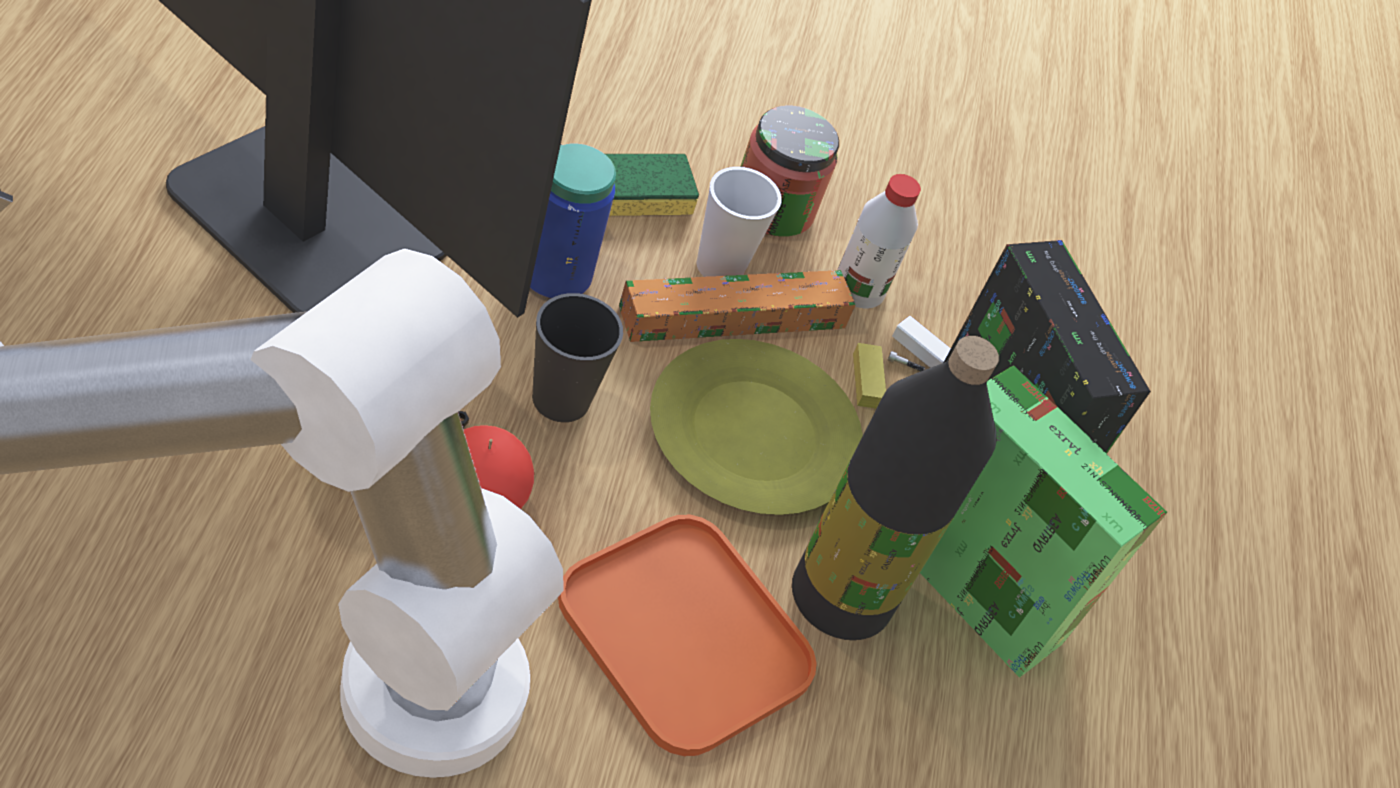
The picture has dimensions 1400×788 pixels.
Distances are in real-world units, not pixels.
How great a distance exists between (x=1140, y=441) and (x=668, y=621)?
0.522 m

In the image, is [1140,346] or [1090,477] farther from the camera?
[1140,346]

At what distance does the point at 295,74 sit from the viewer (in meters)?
1.268

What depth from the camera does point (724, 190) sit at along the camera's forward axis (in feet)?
4.810

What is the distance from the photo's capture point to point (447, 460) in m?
0.965

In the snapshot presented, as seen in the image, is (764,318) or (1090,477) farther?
(764,318)

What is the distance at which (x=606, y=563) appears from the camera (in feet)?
4.153

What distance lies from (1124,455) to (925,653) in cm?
32.4

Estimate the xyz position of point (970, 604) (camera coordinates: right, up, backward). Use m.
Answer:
(0.222, -0.173, -1.300)

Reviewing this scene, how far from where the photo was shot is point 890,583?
1212 millimetres

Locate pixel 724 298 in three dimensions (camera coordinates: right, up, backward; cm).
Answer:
(2.2, 8.7, -143.5)

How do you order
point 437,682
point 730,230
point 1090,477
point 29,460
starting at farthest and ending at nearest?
1. point 730,230
2. point 1090,477
3. point 437,682
4. point 29,460

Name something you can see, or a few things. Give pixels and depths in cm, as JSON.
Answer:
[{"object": "sponge", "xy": [653, 184], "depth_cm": 151.9}, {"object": "bottle", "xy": [898, 494], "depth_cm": 113.0}]

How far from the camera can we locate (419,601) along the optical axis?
99.5 cm

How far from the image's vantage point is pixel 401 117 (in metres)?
1.246

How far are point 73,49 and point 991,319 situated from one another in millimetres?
893

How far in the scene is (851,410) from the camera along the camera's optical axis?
4.638 feet

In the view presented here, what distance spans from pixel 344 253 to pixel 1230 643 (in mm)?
844
